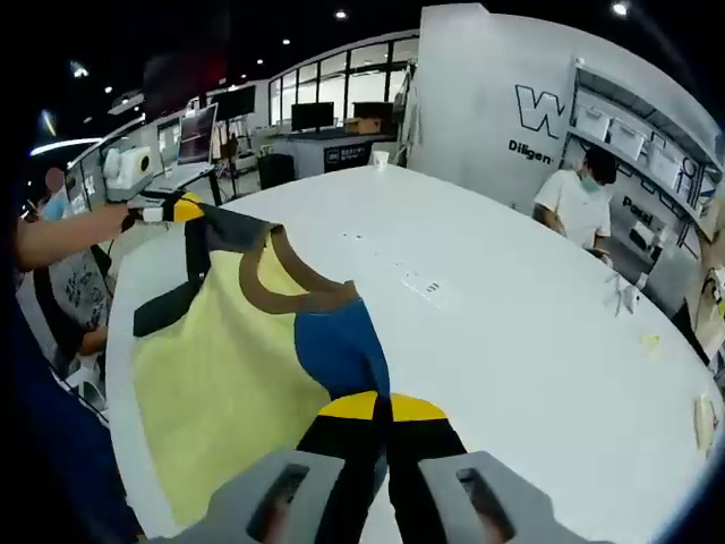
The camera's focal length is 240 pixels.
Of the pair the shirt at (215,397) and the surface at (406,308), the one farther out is the surface at (406,308).
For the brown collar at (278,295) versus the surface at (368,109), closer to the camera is the brown collar at (278,295).
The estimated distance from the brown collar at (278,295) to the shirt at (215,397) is 16.7 centimetres.
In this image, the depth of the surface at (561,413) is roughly 21.3 centimetres.
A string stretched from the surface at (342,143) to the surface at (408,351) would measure 230.6 centimetres.
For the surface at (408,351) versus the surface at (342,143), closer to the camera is the surface at (408,351).
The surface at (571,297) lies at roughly 39.3 centimetres from the camera.
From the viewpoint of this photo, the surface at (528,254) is 50.8 centimetres away.
